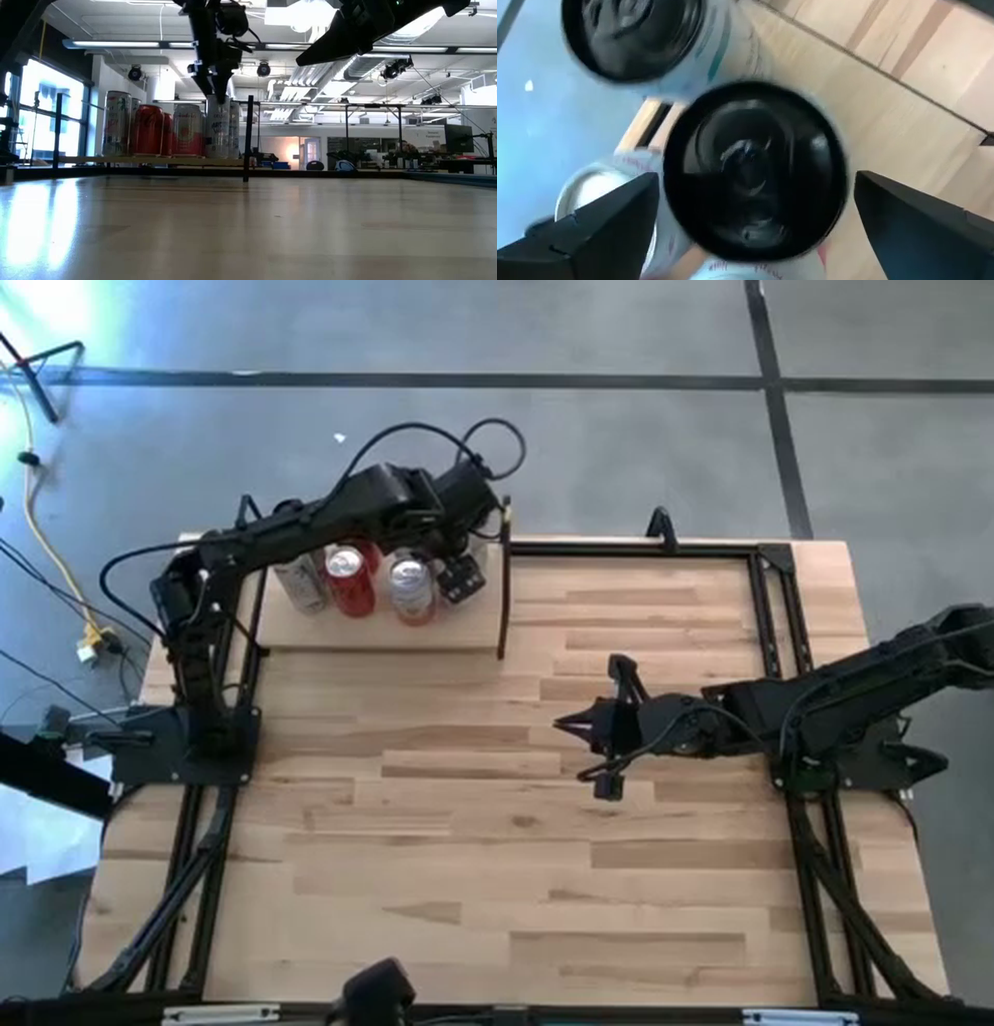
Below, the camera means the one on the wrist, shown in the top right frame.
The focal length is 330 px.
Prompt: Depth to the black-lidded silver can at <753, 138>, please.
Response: around 11.7 centimetres

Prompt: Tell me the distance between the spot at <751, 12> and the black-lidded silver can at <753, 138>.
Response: around 16.3 centimetres

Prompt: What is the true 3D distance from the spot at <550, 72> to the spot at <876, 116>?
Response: around 149.8 centimetres

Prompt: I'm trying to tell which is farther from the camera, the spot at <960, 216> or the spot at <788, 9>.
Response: the spot at <788, 9>

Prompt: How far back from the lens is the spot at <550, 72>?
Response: around 136.5 centimetres

